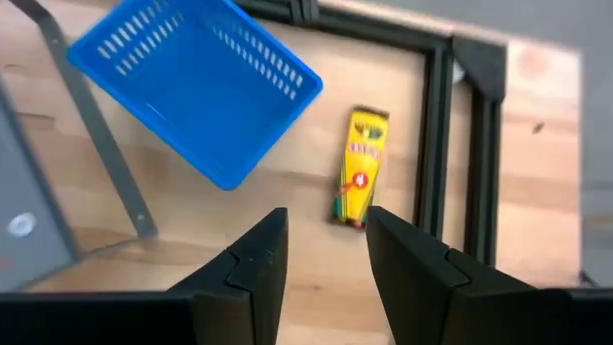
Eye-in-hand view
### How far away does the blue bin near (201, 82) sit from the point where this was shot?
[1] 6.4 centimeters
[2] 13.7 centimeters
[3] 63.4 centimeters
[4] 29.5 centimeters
4

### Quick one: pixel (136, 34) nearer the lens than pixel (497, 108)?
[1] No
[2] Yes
2

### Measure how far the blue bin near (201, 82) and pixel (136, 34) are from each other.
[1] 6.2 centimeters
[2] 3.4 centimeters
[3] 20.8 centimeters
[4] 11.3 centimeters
1

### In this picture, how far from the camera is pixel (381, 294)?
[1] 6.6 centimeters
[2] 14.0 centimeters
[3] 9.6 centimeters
3

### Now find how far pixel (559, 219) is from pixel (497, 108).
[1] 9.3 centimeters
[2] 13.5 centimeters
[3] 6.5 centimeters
2

